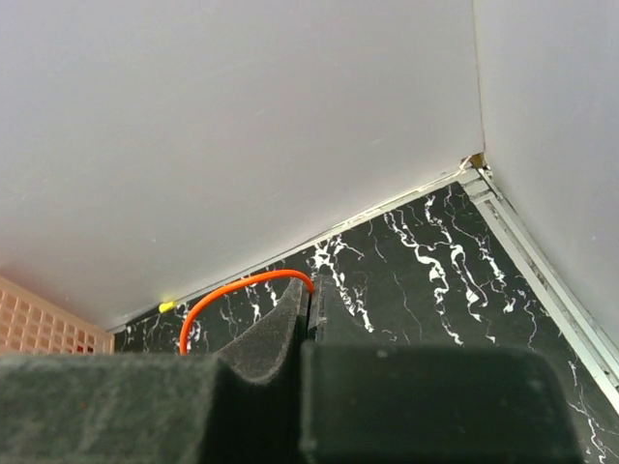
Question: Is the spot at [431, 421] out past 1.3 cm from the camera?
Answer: yes

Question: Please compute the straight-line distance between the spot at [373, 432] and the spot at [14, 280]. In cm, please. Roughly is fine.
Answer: 78 cm

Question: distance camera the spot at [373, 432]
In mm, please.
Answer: 29 mm

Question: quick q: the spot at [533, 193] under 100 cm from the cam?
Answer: yes

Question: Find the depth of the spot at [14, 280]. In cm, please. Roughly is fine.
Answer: 66 cm

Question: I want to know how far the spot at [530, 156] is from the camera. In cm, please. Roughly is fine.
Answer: 49 cm

